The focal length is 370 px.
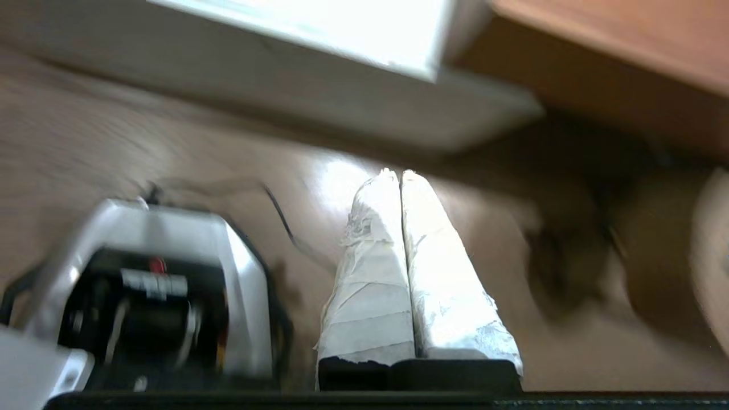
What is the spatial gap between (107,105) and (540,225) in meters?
1.305

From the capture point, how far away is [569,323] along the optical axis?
3.745 ft

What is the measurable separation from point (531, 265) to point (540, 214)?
15.9cm

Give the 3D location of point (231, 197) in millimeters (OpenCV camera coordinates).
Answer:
(-380, -23, 1035)

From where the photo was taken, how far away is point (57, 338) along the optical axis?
2.434ft

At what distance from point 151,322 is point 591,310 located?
123.7cm

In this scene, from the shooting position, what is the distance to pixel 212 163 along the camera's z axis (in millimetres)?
1032

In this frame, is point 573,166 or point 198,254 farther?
point 573,166

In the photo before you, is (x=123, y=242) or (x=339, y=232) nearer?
(x=123, y=242)

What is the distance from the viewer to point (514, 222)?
112.2 cm

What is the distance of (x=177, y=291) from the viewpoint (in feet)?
2.571

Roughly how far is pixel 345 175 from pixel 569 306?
2.655ft

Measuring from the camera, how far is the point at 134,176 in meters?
1.008

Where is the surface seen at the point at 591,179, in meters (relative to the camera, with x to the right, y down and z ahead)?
(0.713, -0.084, 1.156)

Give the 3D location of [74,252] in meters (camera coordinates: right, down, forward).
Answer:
(-0.609, 0.097, 0.758)

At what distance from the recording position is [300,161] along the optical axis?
105.9 centimetres

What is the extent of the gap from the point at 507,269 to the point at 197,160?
0.963 metres

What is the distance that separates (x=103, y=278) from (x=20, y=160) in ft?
1.655

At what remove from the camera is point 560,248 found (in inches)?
45.03

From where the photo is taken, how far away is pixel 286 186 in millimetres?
1052
